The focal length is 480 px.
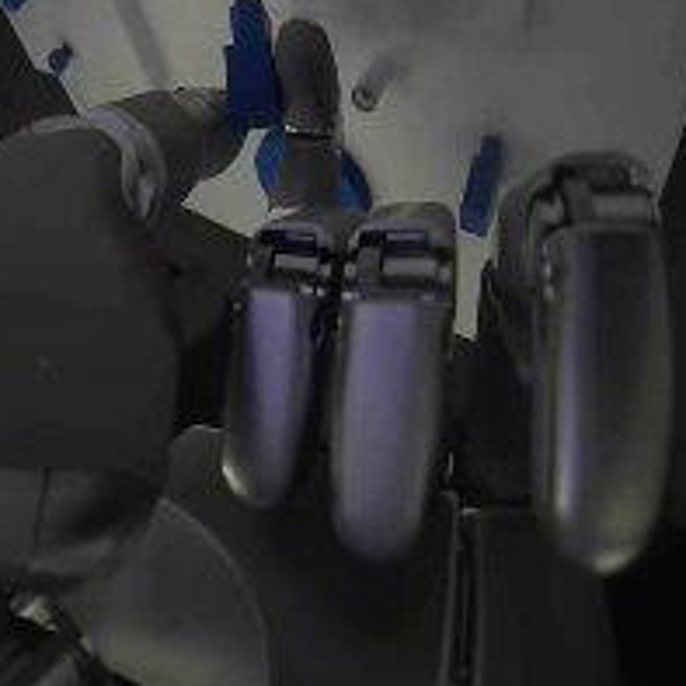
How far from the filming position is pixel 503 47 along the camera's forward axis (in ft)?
0.427

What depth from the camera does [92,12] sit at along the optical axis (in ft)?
0.606

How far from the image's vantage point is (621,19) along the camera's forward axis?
10.7 cm

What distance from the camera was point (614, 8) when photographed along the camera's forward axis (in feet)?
0.349

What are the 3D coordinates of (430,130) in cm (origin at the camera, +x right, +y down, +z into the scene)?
(3.4, -6.0, 16.8)

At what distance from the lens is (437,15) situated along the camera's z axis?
4.84 inches

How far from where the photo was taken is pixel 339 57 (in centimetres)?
15.8

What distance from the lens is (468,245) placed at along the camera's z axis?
0.663 feet

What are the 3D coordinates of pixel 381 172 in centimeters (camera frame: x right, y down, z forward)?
(1.7, -5.7, 19.8)

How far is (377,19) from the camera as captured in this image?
0.132m

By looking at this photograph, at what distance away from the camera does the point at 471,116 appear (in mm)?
155
